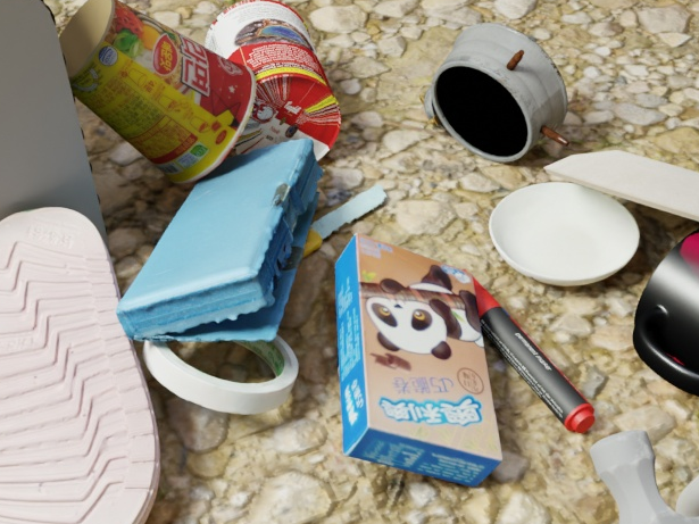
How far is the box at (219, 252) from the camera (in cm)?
68.2
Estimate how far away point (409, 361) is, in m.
0.608
